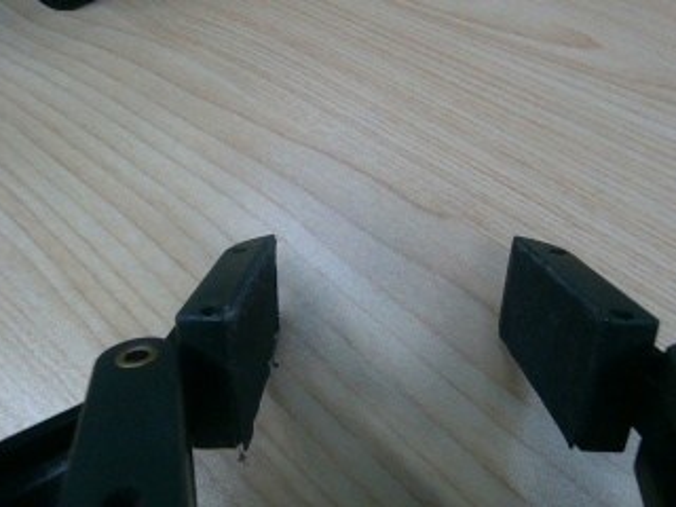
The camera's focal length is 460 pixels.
Measured from the camera, pixel [290, 125] is 14 cm away.
The depth of pixel [412, 229] is 12 cm.
Measured from the camera, the farther of pixel [620, 425] and pixel [374, 136] is pixel [374, 136].
In terms of distance to the camera, between pixel [446, 146] and pixel [603, 448] the larger belongs to pixel [446, 146].
From pixel [603, 448] to pixel [446, 146] it is 9 cm.
The camera sees pixel [96, 132] at a depth of 14 cm.
